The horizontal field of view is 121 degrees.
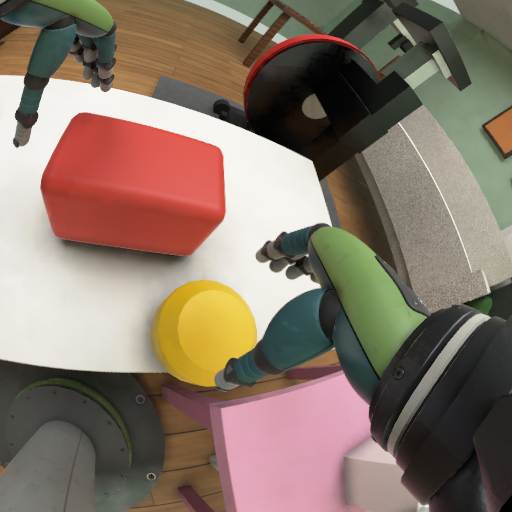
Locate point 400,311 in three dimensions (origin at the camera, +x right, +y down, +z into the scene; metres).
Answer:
(0.050, 0.019, 0.073)

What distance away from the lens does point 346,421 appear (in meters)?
0.364

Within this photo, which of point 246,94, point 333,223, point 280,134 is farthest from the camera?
point 333,223

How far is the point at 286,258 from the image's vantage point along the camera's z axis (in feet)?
0.711

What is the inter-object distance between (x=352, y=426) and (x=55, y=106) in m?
0.864

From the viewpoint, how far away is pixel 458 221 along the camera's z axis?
61.10 inches

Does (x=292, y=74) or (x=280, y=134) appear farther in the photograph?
(x=280, y=134)

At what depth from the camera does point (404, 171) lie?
1.251 m

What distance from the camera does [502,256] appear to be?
1.192m

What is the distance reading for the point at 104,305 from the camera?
0.269 metres

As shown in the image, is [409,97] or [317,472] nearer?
[317,472]

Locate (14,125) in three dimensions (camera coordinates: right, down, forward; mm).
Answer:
(-443, -239, 237)

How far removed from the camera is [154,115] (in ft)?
1.420

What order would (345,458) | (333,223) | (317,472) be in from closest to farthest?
1. (317,472)
2. (345,458)
3. (333,223)

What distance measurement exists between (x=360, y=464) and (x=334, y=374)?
0.637 ft

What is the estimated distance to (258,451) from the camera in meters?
0.261

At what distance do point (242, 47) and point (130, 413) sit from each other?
3236 millimetres

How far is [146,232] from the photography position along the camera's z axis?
0.886 ft

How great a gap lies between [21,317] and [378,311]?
1.176 feet

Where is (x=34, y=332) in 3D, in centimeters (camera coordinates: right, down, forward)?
(-27.2, 9.4, 19.9)

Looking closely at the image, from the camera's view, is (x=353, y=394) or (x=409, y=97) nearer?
(x=353, y=394)

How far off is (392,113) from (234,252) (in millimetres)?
651

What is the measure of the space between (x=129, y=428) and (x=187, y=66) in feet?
6.544
